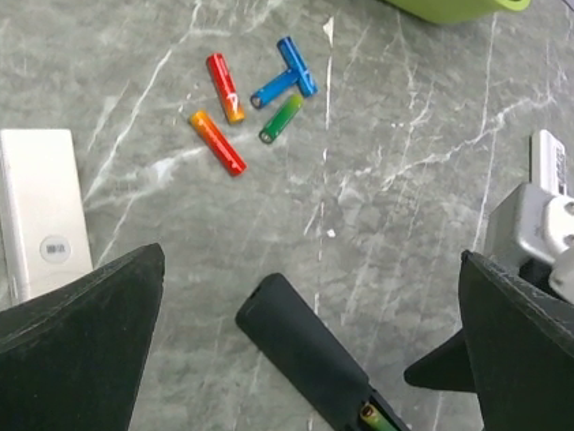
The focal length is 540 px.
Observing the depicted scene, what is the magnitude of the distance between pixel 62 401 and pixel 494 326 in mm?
87

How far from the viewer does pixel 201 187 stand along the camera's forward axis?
1.013 ft

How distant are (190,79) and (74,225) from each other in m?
0.123

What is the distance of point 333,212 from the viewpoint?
14.35 inches

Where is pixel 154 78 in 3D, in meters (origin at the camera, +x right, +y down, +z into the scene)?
(-0.074, -0.078, 0.307)

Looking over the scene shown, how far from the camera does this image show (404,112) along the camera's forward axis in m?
0.438

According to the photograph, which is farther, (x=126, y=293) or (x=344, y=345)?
(x=344, y=345)

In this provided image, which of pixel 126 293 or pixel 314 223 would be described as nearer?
pixel 126 293

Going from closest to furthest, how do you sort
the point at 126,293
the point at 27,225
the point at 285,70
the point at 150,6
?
the point at 126,293, the point at 27,225, the point at 150,6, the point at 285,70

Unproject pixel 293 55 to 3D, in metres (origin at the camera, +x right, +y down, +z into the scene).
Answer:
(0.005, -0.110, 0.365)

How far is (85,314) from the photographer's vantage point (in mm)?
106

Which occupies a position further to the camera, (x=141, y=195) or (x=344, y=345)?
(x=344, y=345)

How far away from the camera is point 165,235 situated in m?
0.290

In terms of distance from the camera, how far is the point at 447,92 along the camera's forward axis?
0.486m

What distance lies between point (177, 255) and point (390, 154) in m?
0.198

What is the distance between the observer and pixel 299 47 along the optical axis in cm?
38.1

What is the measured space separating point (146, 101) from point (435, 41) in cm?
30.8

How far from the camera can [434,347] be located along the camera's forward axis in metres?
0.394

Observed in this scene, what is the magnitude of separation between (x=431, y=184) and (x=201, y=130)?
0.213 m

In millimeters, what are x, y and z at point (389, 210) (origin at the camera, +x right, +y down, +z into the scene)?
(77, -4, 398)

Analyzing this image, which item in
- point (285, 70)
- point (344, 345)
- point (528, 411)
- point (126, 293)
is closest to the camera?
point (528, 411)

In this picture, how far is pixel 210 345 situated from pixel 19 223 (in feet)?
0.376

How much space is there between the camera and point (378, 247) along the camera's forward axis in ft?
1.258
